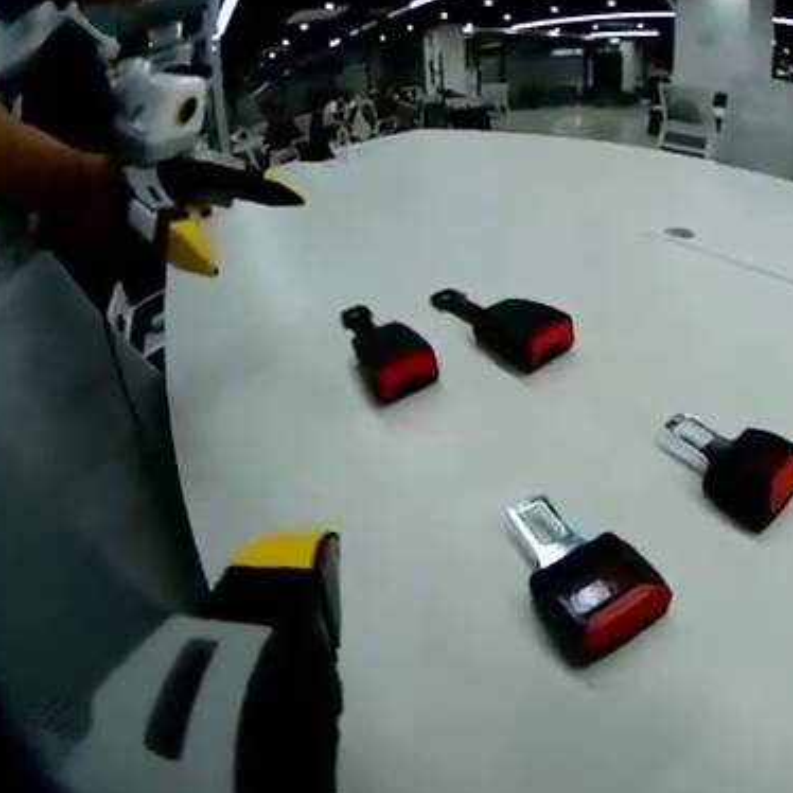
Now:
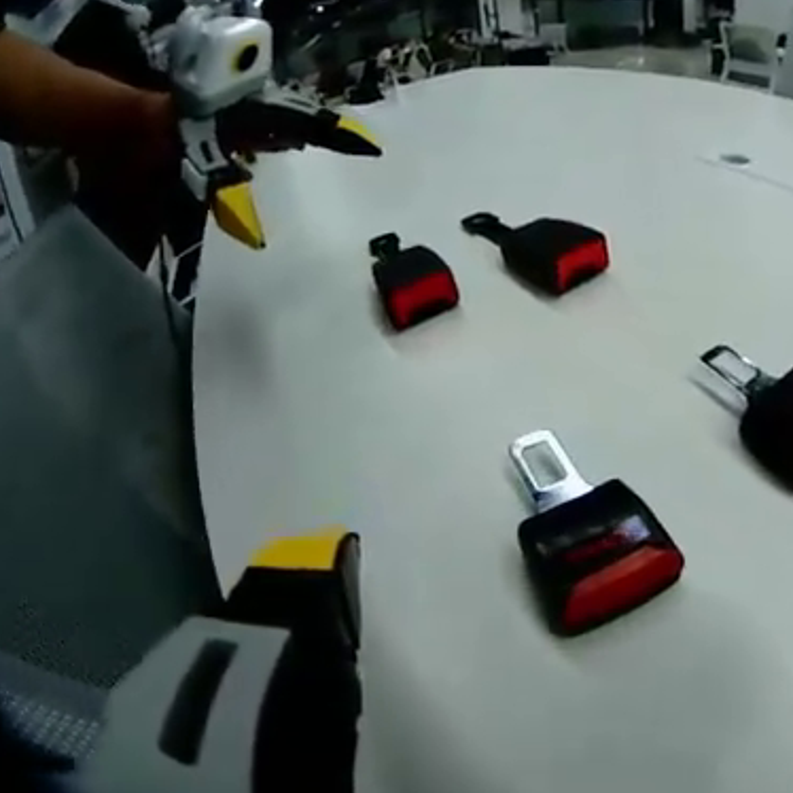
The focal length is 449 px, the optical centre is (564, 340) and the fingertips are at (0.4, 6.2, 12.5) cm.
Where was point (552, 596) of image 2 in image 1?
[563, 635]
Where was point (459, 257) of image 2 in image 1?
[435, 334]
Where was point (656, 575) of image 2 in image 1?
[650, 608]
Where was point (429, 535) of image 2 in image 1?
[443, 592]
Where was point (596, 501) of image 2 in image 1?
[593, 551]
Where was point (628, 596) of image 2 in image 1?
[628, 629]
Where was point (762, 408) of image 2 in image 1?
[721, 465]
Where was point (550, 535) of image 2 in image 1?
[558, 583]
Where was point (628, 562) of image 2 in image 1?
[627, 599]
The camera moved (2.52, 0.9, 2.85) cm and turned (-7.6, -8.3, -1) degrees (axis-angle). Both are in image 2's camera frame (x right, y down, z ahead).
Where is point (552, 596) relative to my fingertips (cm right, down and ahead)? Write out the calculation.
In image 1: (563, 635)
Lens distortion: significant, but it mostly cancels in the depth
Without the rotation = (563, 635) rotated by (7.6, 8.3, 1) degrees = (622, 559)
Disparity in x = 622 - 552 = 70 px
Pixels from centre = 622 - 564 = 58 px
Depth = (focal length × move right - pixels from centre × move ahead) / disparity = (449 × 2.52 - 58 × 2.85) / 70 = (1131.48 - 165.3) / 70 = 966.18 / 70 = 13.8 cm
Right of the camera ≈ -0.4 cm
Down from the camera ≈ 8.9 cm
Offset = (right, down, depth) - fingertips = (-0.4, 8.9, 13.8) - (0.4, 6.2, 12.5) = (-0.8, 2.7, 1.3) cm
Is that point where the fingertips would close? no
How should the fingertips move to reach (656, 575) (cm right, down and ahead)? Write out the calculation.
In image 1: (650, 608)
Lens distortion: significant, but it mostly cancels in the depth
Without the rotation = (650, 608) rotated by (7.6, 8.3, 1) degrees = (707, 543)
Disparity in x = 707 - 656 = 51 px
Pixels from centre = 707 - 564 = 143 px
Depth = (focal length × move right - pixels from centre × move ahead) / disparity = (449 × 2.52 - 143 × 2.85) / 51 = (1131.48 - 407.55) / 51 = 723.93 / 51 = 14.2 cm
Right of the camera ≈ 3.3 cm
Down from the camera ≈ 8.4 cm
Offset = (right, down, depth) - fingertips = (3.3, 8.4, 14.2) - (0.4, 6.2, 12.5) = (2.9, 2.2, 1.7) cm
Is that point where the fingertips would close? no
